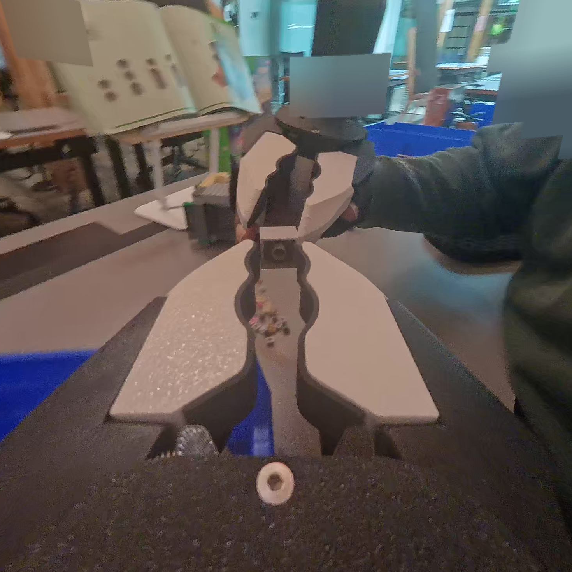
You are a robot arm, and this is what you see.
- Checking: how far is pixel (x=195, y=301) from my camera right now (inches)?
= 4
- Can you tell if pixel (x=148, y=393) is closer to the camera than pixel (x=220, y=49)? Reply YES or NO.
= YES
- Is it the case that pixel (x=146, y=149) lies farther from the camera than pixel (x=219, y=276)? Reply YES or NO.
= YES
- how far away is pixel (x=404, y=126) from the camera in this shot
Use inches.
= 39
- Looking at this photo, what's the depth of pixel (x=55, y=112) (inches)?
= 69
